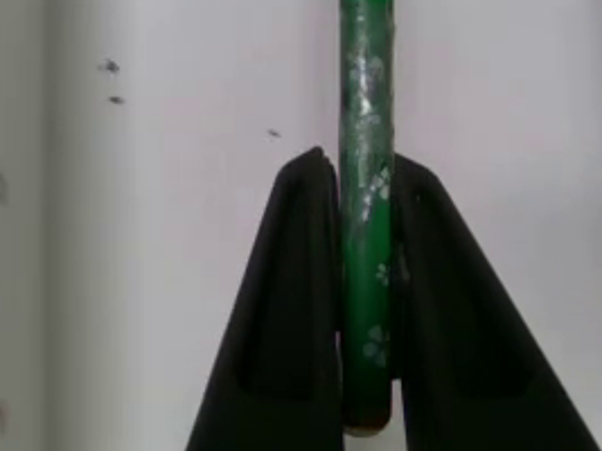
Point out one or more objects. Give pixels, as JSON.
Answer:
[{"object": "chopstick", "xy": [366, 19]}]

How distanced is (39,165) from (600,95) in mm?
218

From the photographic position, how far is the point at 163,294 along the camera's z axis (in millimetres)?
268

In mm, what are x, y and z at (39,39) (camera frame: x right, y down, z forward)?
(-98, -69, 271)

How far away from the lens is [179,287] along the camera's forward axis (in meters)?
0.268

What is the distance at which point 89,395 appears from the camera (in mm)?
262

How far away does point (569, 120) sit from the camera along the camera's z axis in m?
0.289

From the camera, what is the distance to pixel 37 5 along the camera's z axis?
269mm

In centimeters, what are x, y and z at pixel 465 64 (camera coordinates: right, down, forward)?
(6.5, -6.4, 28.9)

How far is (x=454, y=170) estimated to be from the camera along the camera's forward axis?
281 millimetres

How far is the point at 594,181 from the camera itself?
0.937ft

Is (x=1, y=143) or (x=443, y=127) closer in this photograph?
(x=1, y=143)

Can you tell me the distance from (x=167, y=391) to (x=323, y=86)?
0.415ft

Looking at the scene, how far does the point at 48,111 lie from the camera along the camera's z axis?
0.903 ft

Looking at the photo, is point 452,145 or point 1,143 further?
point 452,145

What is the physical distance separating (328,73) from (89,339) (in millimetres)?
133

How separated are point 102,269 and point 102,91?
0.068m
